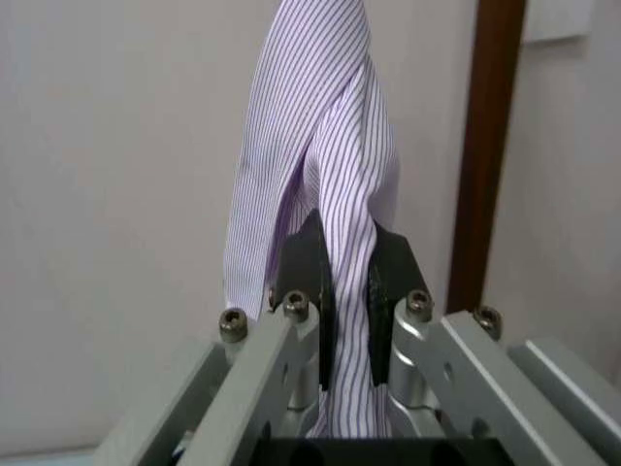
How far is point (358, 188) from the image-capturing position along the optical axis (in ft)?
0.380

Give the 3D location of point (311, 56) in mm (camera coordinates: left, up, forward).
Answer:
(-2, 55, 128)

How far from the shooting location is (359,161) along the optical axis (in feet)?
0.390

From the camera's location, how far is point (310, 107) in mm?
129

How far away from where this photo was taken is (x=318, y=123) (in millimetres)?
129

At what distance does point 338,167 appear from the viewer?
4.71 inches

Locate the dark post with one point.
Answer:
(490, 145)

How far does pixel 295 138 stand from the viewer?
0.439ft

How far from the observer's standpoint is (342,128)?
123 millimetres

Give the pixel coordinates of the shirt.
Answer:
(324,176)

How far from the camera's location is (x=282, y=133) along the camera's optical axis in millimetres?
138
